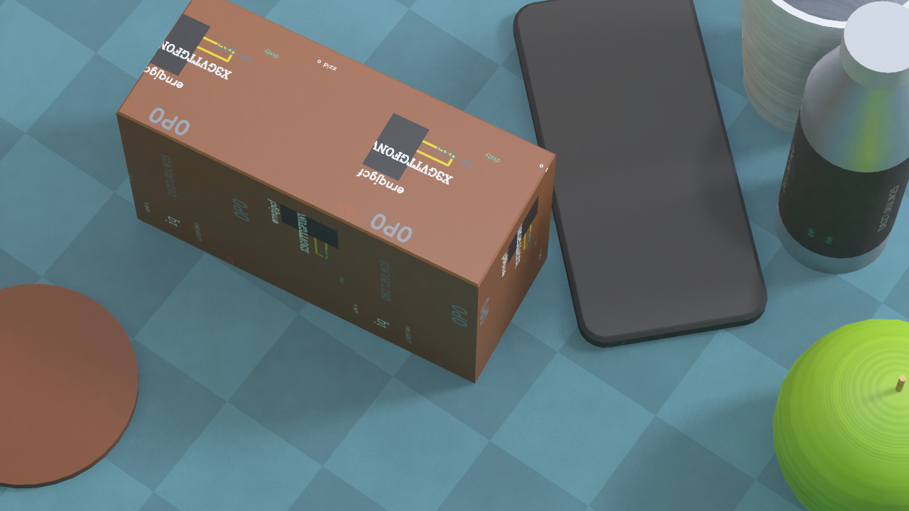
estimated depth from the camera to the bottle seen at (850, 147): 107.4 cm.
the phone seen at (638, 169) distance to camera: 118.0 cm.
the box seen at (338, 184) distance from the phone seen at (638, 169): 15.4 cm.
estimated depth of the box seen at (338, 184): 108.2 cm.
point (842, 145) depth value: 107.5 cm.
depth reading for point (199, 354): 115.1 cm.
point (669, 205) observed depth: 117.3 cm.
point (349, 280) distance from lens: 112.0 cm.
